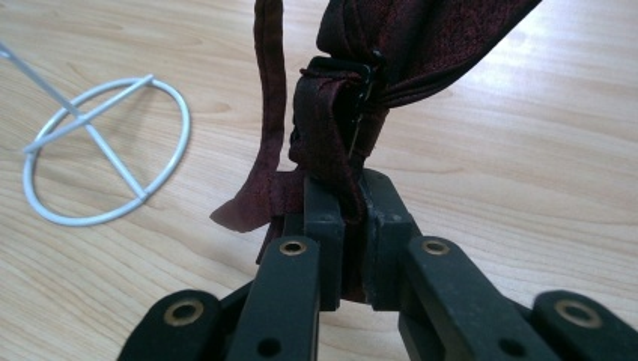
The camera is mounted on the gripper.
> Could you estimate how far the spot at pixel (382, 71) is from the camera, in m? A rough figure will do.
0.08
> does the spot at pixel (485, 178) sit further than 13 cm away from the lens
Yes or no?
Yes
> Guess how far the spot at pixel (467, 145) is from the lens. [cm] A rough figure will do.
22
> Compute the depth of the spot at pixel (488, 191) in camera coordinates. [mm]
206
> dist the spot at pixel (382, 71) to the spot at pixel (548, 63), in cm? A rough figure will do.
23
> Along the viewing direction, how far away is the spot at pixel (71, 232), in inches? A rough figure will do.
9
